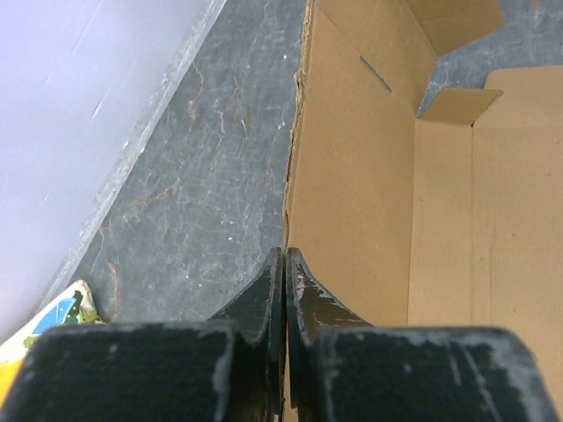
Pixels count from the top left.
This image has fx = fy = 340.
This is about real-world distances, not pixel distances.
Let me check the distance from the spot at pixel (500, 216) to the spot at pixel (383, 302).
~14.8 cm.
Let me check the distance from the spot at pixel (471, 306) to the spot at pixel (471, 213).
~8.9 cm.
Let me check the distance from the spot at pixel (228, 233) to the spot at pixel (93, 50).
~30.0 cm.
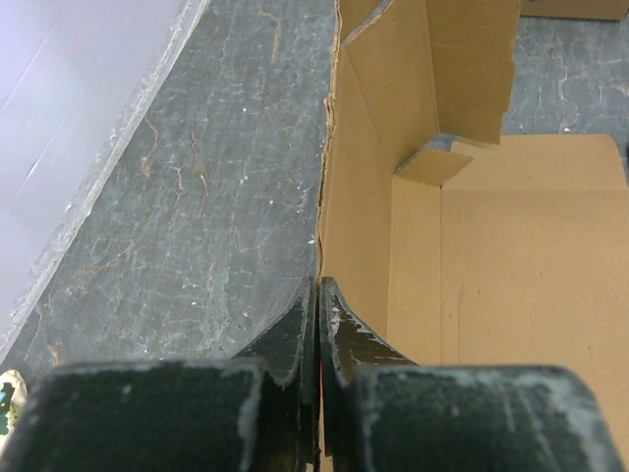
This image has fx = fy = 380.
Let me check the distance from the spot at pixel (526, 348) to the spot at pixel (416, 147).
~22.1 cm.
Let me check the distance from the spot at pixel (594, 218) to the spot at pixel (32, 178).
~64.2 cm.
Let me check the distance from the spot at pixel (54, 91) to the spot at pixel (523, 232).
~57.2 cm.
